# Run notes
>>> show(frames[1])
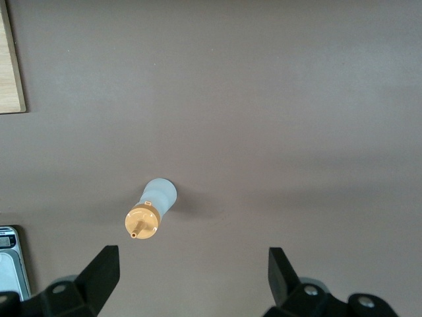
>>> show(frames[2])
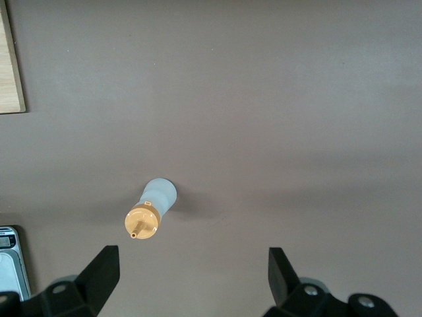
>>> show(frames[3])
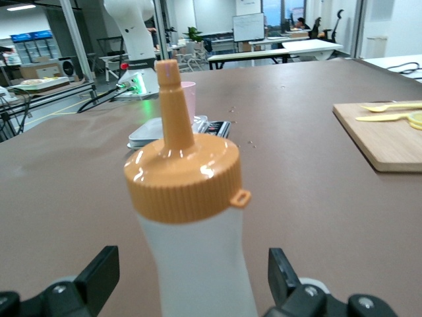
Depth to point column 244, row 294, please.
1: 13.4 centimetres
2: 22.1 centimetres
1
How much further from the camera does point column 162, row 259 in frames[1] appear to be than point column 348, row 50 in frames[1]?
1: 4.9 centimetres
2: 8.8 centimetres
2
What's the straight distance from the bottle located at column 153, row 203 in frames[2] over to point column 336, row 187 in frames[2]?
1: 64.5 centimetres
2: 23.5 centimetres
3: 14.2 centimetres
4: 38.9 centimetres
4
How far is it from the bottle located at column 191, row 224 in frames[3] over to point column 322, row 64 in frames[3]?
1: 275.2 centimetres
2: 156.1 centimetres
2
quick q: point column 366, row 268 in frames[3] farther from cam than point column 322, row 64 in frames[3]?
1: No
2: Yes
1
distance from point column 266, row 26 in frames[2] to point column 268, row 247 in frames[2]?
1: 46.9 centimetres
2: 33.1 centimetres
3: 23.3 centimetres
1
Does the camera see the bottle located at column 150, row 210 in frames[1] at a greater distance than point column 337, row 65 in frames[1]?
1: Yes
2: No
2
